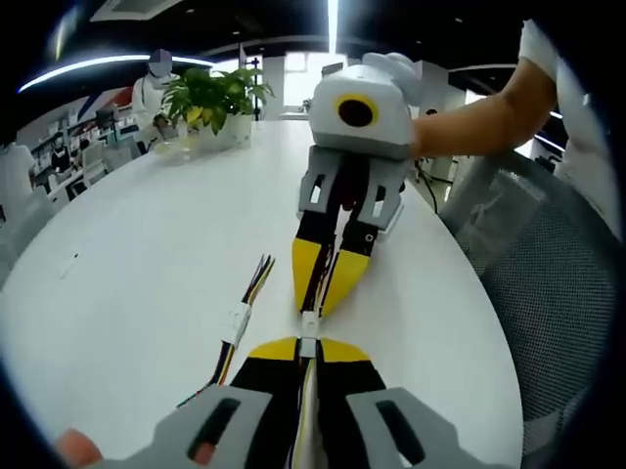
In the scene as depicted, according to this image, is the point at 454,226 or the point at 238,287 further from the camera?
the point at 454,226

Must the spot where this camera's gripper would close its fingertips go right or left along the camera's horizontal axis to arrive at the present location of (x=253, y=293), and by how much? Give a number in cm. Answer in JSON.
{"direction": "left", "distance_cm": 4.5}

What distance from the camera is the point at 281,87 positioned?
3942mm

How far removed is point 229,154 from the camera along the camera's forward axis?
0.546m

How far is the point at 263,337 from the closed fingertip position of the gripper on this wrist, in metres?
0.038

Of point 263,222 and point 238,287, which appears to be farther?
point 263,222

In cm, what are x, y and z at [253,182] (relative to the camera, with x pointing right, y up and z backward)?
(-10.6, 11.2, -36.1)

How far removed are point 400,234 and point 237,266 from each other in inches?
7.82

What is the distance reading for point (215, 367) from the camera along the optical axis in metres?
0.111

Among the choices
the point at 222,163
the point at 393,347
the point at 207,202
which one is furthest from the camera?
the point at 222,163

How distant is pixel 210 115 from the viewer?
466mm

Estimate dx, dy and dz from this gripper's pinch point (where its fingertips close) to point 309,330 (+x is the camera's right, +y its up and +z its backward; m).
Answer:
(0.002, -0.006, 0.000)

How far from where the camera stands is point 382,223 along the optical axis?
0.136 metres

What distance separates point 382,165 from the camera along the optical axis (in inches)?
5.79

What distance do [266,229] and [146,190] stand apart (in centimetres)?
36.7

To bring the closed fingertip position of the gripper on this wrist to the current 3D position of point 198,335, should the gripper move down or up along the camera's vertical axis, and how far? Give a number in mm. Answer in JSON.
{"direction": "down", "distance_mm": 21}

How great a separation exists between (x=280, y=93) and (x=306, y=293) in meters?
5.390

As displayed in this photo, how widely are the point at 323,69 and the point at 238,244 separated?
10.888 ft

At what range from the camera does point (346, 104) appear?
0.111m

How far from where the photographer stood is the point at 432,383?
10.3cm

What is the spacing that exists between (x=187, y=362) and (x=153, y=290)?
89 millimetres

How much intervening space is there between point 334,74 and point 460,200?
284 mm

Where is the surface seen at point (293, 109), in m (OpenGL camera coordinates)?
(-0.406, 3.154, -4.169)

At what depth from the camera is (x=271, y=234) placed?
0.236 m

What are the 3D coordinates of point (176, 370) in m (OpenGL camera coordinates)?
(-0.096, -0.091, -0.102)

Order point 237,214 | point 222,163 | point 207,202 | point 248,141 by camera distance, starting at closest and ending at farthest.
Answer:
point 237,214
point 207,202
point 222,163
point 248,141

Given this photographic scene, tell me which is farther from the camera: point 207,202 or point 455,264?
point 207,202
